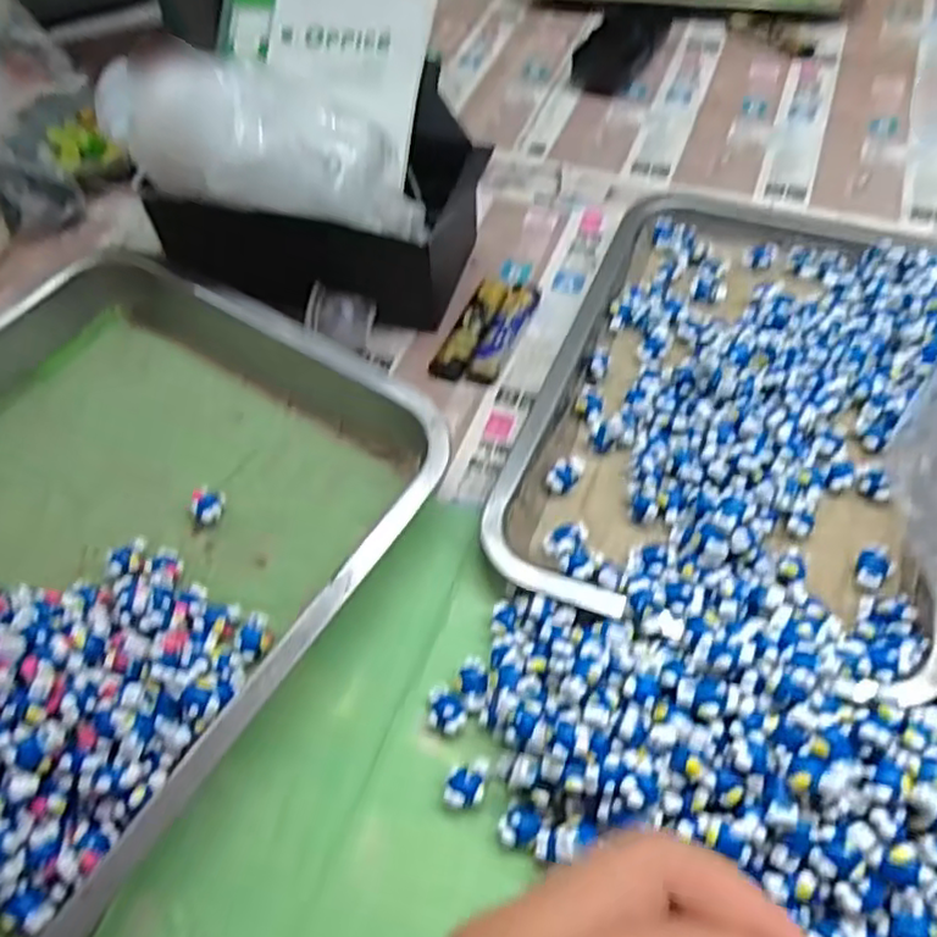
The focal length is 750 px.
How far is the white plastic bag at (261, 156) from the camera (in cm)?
41.5
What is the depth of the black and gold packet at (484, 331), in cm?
46.0
